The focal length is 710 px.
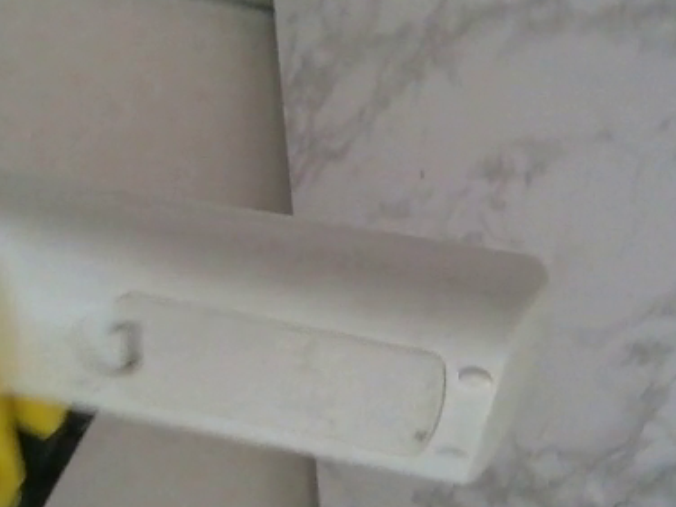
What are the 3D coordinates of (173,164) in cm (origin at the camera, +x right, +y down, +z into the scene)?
(-19.1, -10.3, 81.3)

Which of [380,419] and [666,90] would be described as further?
[666,90]

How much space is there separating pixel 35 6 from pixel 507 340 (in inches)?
31.27

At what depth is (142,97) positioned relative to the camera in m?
0.811

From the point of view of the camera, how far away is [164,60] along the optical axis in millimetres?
839

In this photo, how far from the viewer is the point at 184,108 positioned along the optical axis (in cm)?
83.7

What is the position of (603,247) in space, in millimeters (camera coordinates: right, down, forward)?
(171, -4, 470)

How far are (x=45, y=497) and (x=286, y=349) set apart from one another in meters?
0.091

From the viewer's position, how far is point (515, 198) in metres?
0.535

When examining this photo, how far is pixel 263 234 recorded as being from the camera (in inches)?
4.92

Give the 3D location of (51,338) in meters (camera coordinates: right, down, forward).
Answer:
(-0.055, 0.016, 0.132)

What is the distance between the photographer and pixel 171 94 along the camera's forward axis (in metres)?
0.833

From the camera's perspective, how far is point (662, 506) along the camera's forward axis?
1.400 ft

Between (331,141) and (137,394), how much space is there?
63.9 centimetres

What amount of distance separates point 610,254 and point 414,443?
373 mm

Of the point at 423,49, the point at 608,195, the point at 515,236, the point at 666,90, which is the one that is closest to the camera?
the point at 666,90

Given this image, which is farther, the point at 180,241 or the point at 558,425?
the point at 558,425

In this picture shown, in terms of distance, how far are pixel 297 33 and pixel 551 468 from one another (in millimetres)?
557

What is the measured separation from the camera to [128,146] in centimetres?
78.8

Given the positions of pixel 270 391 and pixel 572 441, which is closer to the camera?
pixel 270 391

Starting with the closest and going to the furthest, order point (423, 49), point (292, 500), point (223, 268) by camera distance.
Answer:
point (223, 268), point (423, 49), point (292, 500)

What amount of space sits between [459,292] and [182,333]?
0.050 metres

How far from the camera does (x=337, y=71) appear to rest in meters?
0.751
